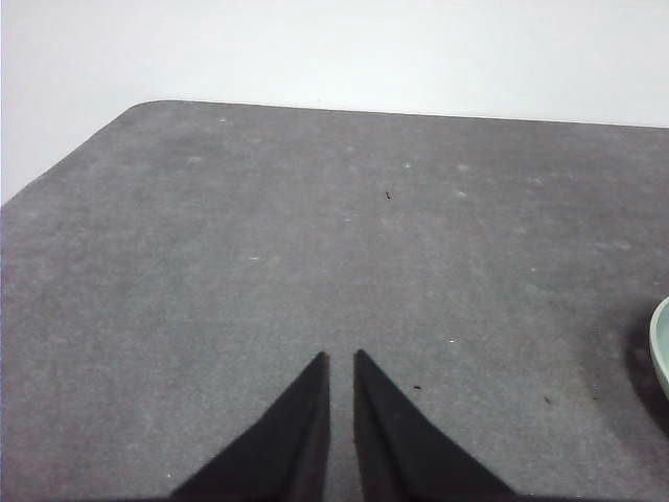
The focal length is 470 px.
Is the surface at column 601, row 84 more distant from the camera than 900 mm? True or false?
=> false
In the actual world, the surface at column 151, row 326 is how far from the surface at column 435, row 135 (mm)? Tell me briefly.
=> Roughly 463 mm in a straight line.
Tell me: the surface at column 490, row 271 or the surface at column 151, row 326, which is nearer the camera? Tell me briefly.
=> Should be the surface at column 151, row 326.
